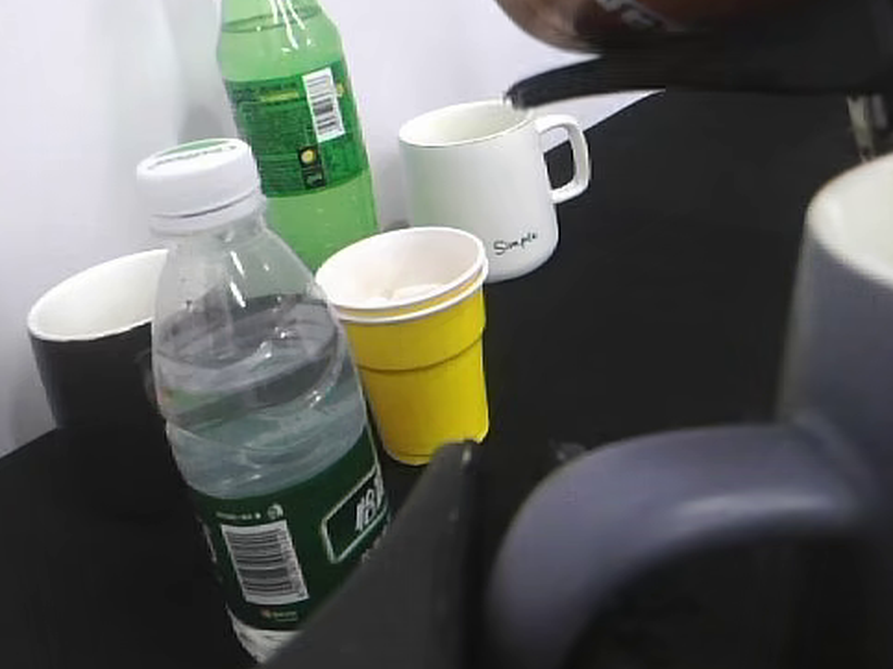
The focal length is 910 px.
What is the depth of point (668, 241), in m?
0.535
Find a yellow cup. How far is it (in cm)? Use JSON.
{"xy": [418, 339], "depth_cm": 35.3}
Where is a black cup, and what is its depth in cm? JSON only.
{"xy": [91, 374], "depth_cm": 35.6}
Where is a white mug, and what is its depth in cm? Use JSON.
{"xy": [485, 187], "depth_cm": 51.2}
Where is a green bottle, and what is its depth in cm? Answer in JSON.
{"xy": [287, 65], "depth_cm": 42.8}
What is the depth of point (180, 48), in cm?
48.1
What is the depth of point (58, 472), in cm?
41.5
